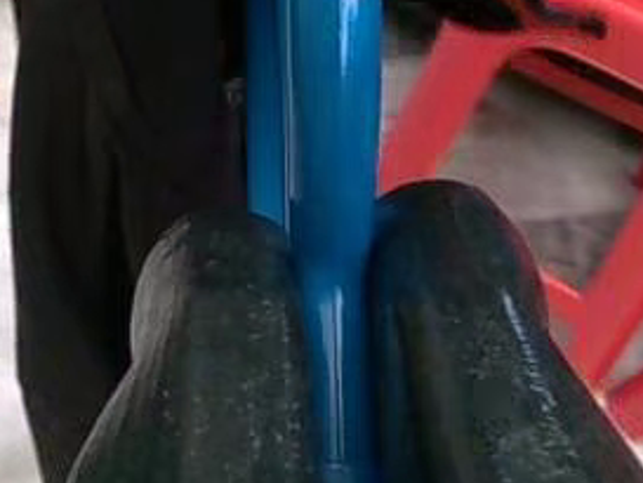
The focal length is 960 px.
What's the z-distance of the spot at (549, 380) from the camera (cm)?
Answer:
Its depth is about 6.7 cm.
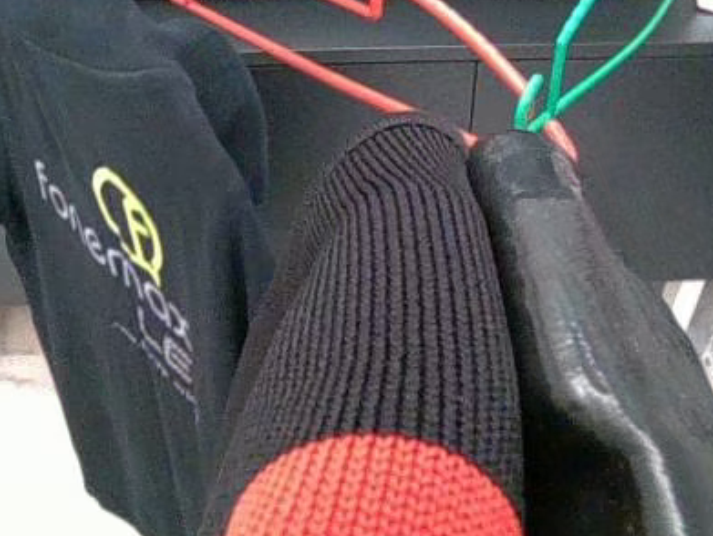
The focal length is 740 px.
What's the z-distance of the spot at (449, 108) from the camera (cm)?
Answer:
Its depth is about 80.2 cm.
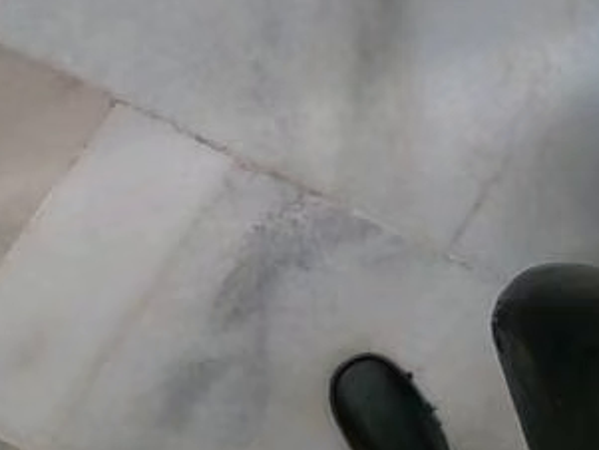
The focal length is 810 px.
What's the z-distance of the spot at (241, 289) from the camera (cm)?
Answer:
Its depth is about 66.0 cm.
